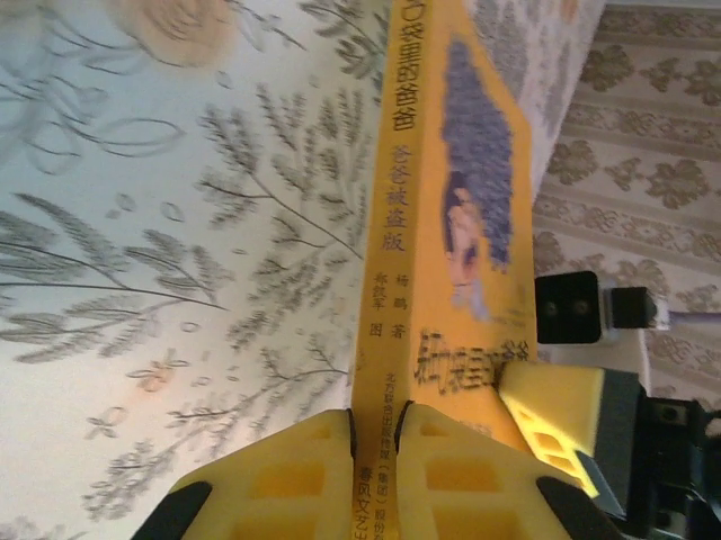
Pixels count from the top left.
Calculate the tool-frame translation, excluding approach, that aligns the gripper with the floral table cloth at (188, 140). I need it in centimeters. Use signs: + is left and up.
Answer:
(5, 5)
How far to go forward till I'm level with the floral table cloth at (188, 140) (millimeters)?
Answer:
44
